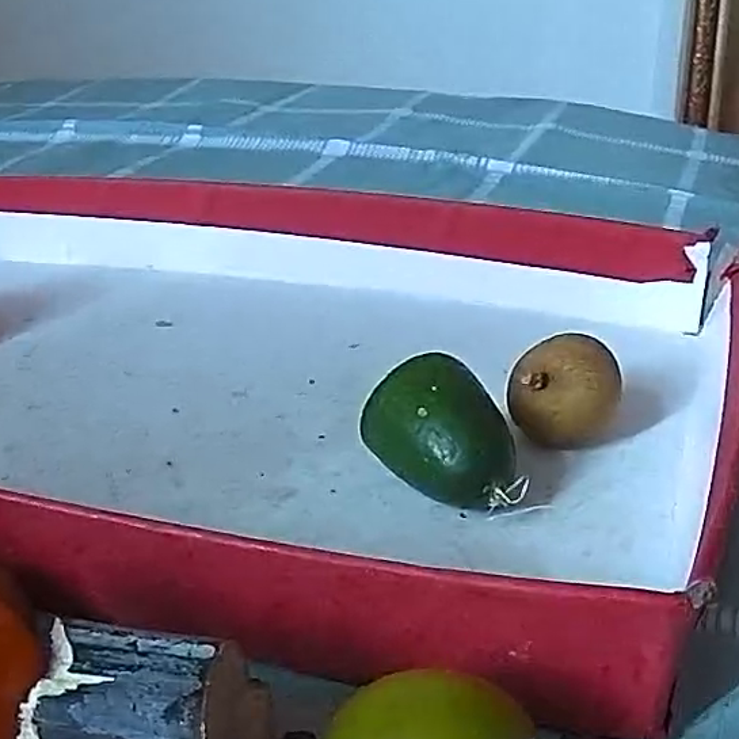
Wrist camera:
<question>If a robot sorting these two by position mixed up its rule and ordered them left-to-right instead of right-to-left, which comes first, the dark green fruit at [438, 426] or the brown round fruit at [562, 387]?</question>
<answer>the dark green fruit</answer>
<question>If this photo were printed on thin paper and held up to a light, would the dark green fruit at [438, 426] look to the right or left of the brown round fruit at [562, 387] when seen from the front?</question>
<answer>left</answer>
